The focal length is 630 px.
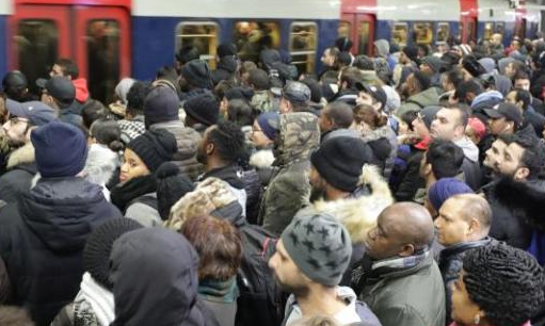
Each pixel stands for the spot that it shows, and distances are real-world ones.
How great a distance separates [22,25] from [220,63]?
2251 millimetres

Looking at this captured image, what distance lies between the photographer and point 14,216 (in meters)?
2.79

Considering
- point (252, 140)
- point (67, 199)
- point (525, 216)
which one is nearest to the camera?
point (67, 199)

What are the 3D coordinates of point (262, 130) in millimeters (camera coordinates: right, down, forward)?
(-72, -240, 4637)

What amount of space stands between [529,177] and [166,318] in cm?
274

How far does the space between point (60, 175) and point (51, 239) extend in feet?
1.00

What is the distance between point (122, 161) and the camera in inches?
162

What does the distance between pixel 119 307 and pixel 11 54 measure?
4969 millimetres

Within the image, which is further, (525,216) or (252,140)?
(252,140)

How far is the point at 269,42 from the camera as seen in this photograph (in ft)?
31.8

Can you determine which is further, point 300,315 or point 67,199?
point 67,199

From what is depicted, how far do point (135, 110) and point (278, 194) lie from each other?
191 cm

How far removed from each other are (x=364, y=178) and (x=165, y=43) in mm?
4850

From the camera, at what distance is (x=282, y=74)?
763cm

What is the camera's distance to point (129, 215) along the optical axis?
3066mm

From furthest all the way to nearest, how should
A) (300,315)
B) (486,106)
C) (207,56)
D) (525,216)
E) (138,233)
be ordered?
(207,56) → (486,106) → (525,216) → (300,315) → (138,233)

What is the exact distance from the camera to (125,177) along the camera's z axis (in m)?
3.57

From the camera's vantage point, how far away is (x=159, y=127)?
158 inches

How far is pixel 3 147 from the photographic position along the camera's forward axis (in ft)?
13.5

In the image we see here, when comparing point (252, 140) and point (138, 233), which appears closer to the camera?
point (138, 233)

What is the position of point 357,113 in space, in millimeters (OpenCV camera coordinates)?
(673, -393, 5003)

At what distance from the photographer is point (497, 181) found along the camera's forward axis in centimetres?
382

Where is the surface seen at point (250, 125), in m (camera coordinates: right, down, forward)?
(-0.19, -0.31, 5.18)
